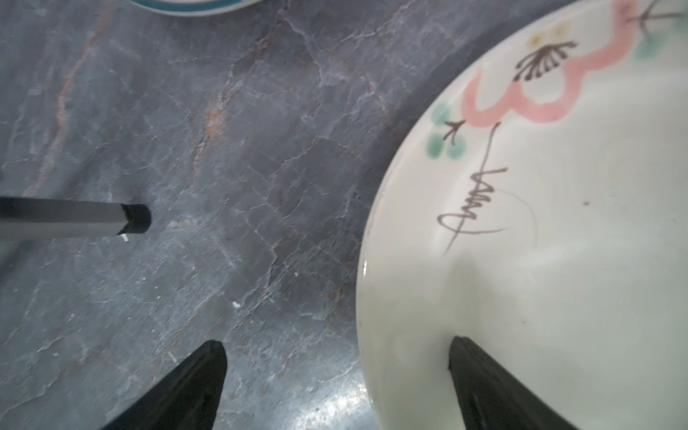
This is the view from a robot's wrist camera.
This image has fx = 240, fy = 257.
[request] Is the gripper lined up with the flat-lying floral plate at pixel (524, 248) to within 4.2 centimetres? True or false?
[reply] False
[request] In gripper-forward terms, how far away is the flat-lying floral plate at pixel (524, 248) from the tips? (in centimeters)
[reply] 1.5
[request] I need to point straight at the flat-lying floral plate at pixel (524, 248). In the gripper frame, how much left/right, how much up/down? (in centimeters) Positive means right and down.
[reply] (7.4, -3.5)
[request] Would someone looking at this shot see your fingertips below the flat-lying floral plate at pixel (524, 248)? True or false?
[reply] True
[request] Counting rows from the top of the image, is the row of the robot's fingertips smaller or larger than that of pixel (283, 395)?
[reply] Smaller
